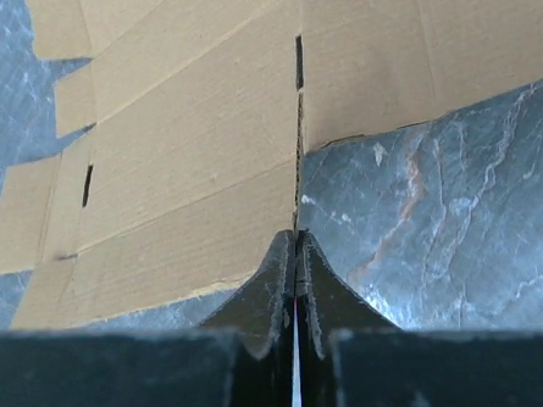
Q1. Which is at a greater distance from the camera, point [521, 132] or point [209, 67]?
Options: point [209, 67] | point [521, 132]
A1. point [209, 67]

Q2. Which is at a greater distance from the camera, point [221, 130] or point [433, 59]?
Options: point [433, 59] | point [221, 130]
A2. point [221, 130]

Q3. Give the depth of point [472, 43] relative to the camera.
Options: 0.211 m | 0.139 m
A3. 0.211 m

